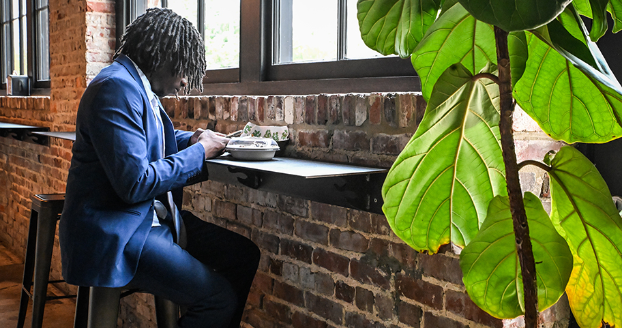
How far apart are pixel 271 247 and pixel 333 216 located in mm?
394

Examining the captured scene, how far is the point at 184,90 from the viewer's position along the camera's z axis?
2.11 metres

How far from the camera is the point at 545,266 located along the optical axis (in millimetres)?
811

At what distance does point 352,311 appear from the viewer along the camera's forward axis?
5.80 feet

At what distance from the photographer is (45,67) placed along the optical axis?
14.7 ft

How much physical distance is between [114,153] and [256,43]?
3.04 feet

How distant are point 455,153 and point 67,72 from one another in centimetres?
326

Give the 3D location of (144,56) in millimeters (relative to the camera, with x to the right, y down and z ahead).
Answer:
(-619, -402, 1912)

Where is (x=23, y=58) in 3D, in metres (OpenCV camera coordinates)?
(-2.72, -0.99, 4.86)

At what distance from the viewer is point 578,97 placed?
86cm

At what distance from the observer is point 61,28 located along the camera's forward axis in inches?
139

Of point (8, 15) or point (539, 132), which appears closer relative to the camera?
point (539, 132)

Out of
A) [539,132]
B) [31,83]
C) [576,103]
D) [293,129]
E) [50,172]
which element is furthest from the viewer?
[31,83]

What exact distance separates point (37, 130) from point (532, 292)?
374cm

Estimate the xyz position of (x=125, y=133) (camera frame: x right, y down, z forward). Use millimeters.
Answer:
(-576, -93, 1590)

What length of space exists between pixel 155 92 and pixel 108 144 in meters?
0.50

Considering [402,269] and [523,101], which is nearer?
[523,101]

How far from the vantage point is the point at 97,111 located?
160 centimetres

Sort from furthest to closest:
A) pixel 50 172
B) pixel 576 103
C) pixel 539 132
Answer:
pixel 50 172 > pixel 539 132 > pixel 576 103

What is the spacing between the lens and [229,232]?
204 cm

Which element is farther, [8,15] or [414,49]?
[8,15]

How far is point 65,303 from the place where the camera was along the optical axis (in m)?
3.54

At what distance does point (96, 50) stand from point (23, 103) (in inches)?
58.3
